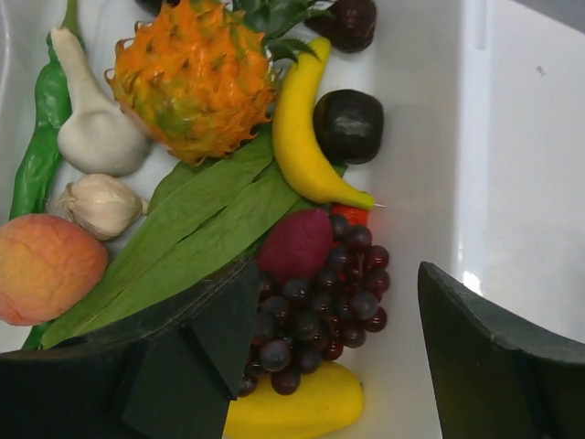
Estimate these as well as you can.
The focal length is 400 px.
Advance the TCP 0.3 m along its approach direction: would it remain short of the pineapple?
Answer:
no
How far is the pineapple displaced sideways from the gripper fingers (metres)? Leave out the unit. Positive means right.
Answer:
-0.093
